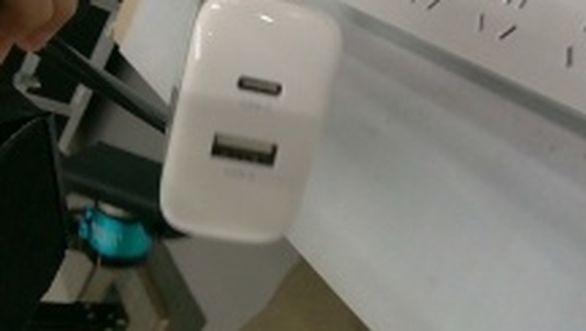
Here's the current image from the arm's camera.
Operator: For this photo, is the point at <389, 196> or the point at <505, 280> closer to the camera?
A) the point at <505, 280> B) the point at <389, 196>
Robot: A
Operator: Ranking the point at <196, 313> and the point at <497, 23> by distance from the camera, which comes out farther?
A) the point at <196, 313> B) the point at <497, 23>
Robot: A
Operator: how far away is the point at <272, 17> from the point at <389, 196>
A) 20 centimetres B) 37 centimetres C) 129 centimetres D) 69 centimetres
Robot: A
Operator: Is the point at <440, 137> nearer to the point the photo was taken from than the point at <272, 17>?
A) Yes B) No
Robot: B
